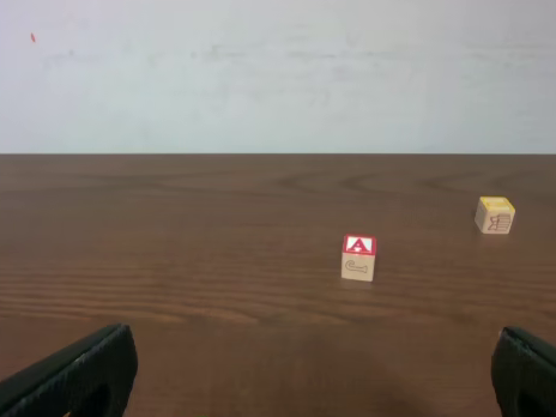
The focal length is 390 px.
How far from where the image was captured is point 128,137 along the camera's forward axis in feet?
2.097

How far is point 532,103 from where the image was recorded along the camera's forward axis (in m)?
0.572

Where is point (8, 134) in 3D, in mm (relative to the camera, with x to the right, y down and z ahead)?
(-426, -117, 650)

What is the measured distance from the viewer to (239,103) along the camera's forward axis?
602 mm

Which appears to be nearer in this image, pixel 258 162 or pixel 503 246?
pixel 503 246

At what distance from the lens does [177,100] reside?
0.604 metres

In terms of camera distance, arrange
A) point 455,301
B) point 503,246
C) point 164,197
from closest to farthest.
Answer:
point 455,301 → point 503,246 → point 164,197

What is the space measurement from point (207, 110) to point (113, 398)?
560 mm

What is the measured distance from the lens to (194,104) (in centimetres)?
60.7

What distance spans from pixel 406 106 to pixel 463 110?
90 mm

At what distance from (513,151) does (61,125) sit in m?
0.730

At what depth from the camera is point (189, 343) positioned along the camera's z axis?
0.308m

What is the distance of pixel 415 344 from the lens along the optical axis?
29.0 cm

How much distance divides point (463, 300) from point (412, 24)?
1.304 ft

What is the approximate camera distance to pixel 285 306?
13.16 inches

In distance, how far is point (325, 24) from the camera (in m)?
0.539

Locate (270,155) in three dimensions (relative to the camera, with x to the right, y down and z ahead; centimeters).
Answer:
(-1.1, -8.2, 60.5)

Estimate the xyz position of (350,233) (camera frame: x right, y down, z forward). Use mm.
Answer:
(79, 27, 419)

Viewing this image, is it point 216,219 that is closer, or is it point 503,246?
point 503,246

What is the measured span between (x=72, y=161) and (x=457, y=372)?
23.55 inches

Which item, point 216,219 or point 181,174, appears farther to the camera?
point 181,174

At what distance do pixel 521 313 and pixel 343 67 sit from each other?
0.407 metres

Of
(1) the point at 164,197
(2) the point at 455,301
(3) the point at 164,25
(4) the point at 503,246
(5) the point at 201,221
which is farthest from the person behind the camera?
(3) the point at 164,25
